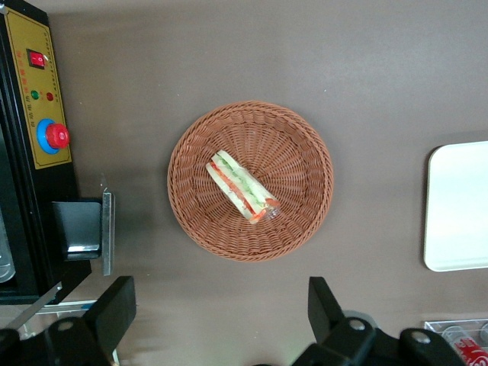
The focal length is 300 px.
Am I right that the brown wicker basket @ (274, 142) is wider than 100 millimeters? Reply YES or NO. YES
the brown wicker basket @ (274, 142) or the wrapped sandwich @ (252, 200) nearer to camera The wrapped sandwich
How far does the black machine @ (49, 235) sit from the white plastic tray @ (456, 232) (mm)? Roughly 761 millimeters
